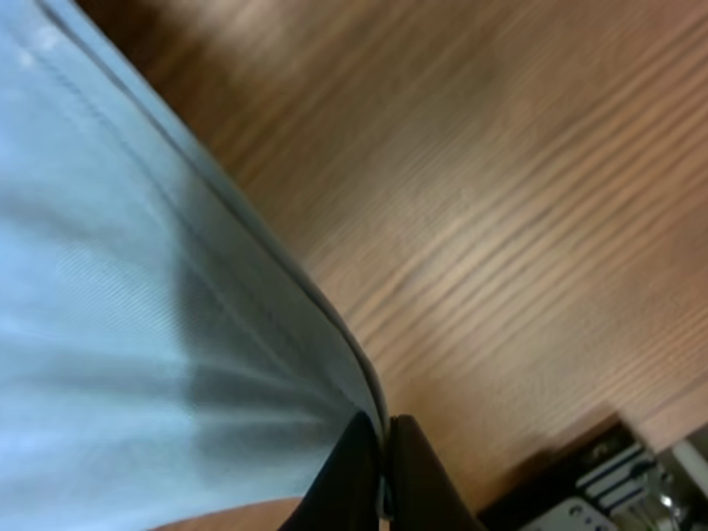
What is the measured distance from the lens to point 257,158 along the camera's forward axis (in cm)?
20.5

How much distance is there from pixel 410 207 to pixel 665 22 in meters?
0.13

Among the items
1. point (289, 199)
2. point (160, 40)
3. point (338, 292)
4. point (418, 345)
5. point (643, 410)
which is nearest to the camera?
point (160, 40)

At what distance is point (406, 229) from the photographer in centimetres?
22.8

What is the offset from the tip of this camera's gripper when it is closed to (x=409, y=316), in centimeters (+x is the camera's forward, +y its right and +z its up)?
(16.0, 2.4, 0.7)

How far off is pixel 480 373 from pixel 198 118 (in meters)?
0.20

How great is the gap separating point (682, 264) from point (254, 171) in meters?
0.23

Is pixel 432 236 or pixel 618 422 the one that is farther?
pixel 618 422

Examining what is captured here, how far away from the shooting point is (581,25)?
7.41 inches

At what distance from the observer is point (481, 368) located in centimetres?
27.9

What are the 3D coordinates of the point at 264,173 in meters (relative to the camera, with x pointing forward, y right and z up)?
(0.209, -0.038, 0.040)

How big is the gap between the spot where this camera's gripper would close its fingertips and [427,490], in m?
0.03

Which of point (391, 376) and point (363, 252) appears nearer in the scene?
point (363, 252)

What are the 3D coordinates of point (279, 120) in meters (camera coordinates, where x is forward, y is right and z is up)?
(0.198, -0.030, 0.060)

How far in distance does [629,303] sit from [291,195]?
0.651 ft

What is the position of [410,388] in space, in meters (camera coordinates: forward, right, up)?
(0.282, 0.034, -0.073)

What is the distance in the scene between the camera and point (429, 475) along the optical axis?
6.6 cm

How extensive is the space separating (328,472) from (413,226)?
17.0cm

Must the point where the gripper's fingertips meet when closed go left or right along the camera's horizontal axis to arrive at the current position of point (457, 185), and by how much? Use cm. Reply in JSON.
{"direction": "right", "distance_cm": 4.3}

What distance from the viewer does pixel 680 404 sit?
31.3 cm

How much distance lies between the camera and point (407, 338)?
263 millimetres

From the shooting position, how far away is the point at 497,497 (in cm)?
33.4

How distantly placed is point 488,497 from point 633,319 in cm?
16.2

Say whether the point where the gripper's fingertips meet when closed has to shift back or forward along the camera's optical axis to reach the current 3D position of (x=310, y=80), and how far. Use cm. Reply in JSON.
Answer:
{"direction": "forward", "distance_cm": 9.6}

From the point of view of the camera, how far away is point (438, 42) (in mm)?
187

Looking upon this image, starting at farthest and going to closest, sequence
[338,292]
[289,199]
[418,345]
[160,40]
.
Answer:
[418,345], [338,292], [289,199], [160,40]

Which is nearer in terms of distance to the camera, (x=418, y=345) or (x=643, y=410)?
(x=418, y=345)
